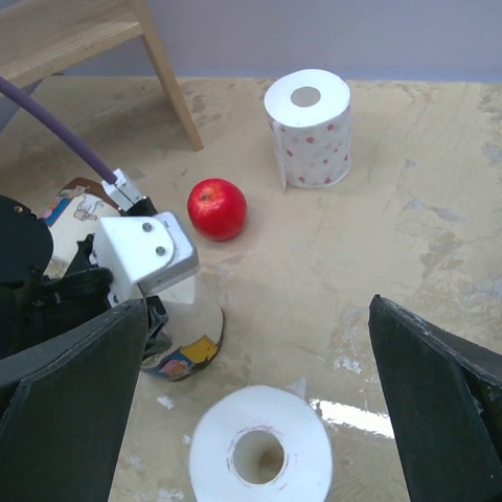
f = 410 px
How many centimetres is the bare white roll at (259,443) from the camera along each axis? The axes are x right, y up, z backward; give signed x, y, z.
[0.0, -14.7, -32.4]

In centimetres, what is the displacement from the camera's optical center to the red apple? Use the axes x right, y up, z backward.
[-5.5, 6.5, -50.7]

